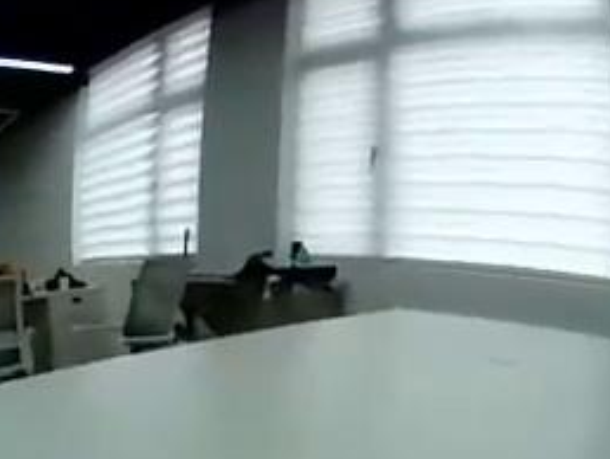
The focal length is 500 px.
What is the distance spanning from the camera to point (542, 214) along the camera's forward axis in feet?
6.031

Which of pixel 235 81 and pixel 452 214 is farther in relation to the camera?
pixel 235 81

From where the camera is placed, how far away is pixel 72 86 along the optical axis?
441.0 centimetres

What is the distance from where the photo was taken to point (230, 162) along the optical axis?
2905mm

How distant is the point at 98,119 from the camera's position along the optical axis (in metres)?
4.080

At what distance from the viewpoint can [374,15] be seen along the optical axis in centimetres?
238.1

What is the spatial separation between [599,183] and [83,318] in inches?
112.87

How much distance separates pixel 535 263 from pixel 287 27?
1.847 m

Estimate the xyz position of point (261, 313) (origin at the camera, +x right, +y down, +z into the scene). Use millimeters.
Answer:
(-185, 351, 2090)

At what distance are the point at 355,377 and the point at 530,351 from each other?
19.36 inches

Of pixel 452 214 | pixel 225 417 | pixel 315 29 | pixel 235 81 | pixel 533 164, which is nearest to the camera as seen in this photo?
pixel 225 417

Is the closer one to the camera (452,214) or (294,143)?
(452,214)

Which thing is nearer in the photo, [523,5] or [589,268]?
[589,268]

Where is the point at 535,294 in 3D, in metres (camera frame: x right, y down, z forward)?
(0.902, 0.217, 1.815)

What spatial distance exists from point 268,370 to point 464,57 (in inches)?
71.36

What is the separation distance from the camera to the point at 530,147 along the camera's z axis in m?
1.888

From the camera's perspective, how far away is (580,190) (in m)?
1.748

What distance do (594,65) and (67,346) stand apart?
306.9 centimetres

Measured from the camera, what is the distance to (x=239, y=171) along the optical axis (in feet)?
9.364

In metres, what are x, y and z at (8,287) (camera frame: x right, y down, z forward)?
(-1.599, 0.194, 2.366)

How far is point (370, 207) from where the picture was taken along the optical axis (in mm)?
2329

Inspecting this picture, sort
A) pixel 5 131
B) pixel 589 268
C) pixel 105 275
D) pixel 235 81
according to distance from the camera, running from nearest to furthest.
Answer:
pixel 589 268 < pixel 235 81 < pixel 105 275 < pixel 5 131

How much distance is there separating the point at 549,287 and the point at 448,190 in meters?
0.595
